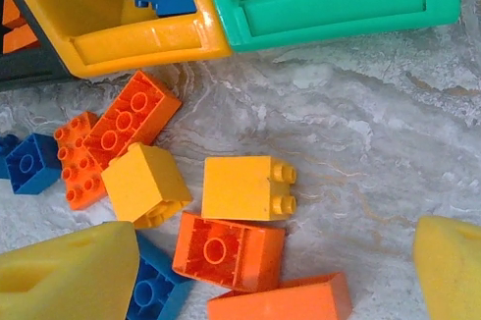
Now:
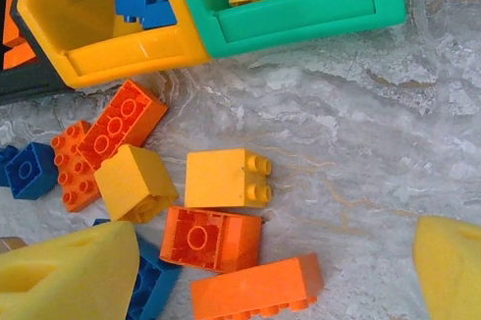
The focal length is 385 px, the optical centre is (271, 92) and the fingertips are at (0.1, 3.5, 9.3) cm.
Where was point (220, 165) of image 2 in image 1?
[243, 173]
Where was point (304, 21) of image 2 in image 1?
[342, 15]
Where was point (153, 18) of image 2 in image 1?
[168, 4]
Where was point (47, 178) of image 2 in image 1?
[50, 172]
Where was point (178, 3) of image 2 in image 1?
out of view
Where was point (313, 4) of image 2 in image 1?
out of view
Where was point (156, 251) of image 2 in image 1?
[168, 261]
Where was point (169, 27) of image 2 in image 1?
[187, 16]
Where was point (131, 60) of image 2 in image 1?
[143, 50]
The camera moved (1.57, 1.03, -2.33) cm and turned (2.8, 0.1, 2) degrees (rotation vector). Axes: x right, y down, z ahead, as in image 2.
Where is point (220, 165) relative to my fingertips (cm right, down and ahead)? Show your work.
Match in image 1: (243, 173)
Lens distortion: small
With the camera's turn undone = (243, 173) rotated by (-2.8, -0.1, -2) degrees = (245, 194)
Shift in y = 194 - 165 = 29 px
Pixels from centre = 194 - 92 = 102 px
Depth = (focal length * move down - pixels from centre * move ahead) / shift = (385 * 1.03 - 102 * (-2.33)) / 29 = (396.55 - (-237.66)) / 29 = 634.21 / 29 = 21.9 cm
Right of the camera = (x - centre x) * depth / focal length = (220 - 271) * 21.9 / 385 = -2.9 cm
Down from the camera = (y - centre y) * depth / focal length = (165 - 92) * 21.9 / 385 = 4.2 cm
From the fingertips = (right, down, depth) - fingertips = (-2.9, 4.2, 21.9) - (0.1, 3.5, 9.3) = (-3.0, 0.7, 12.6) cm
Would the fingertips close on that exact spot? no
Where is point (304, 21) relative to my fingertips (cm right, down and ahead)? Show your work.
Match in image 1: (342, 15)
Lens distortion: small
With the camera's turn undone = (342, 15) rotated by (-2.8, -0.1, -2) degrees = (338, 32)
Shift in x = 338 - 304 = 34 px
Pixels from centre = 338 - 271 = 67 px
Depth = (focal length * move right - pixels from centre * move ahead) / shift = (385 * 1.57 - 67 * (-2.33)) / 34 = (604.45 - (-156.11)) / 34 = 760.56 / 34 = 22.4 cm
Right of the camera = (x - centre x) * depth / focal length = (304 - 271) * 22.4 / 385 = 1.9 cm
Down from the camera = (y - centre y) * depth / focal length = (21 - 92) * 22.4 / 385 = -4.1 cm
From the fingertips = (right, down, depth) - fingertips = (1.9, -4.1, 22.4) - (0.1, 3.5, 9.3) = (1.8, -7.6, 13.1) cm
Would the fingertips close on that exact spot? no
